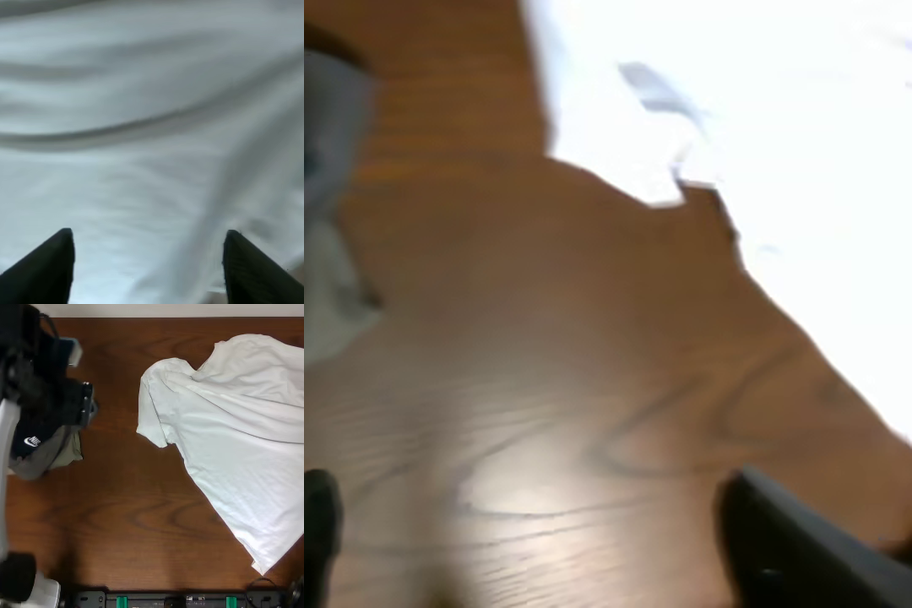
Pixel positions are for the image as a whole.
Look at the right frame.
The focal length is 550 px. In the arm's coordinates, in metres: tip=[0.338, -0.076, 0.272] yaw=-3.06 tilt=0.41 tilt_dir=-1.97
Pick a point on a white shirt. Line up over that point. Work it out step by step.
White shirt: pixel (865, 201)
Where the gripper would land: (447, 314)
Offset right in the image ≈ 0.317 m
Offset up in the image ≈ 0.082 m
Image right, in the arm's axes = (cos(yaw), sin(yaw)) = (cos(-3.06), sin(-3.06)) = (-0.997, -0.082)
Image up, in the arm's axes = (-sin(yaw), cos(yaw)) = (0.082, -0.997)
Move = offset right × image right + offset up × image up = 0.317 × (-0.997, -0.082) + 0.082 × (0.082, -0.997) = (-0.309, -0.108) m
New position = tip + move = (0.338, -0.076) + (-0.309, -0.108) = (0.029, -0.184) m
Length of the move = √((-0.309)² + (-0.108)²) = 0.327 m
Already lined up (within 0.02 m)? 0.327 ≥ 0.02, so no
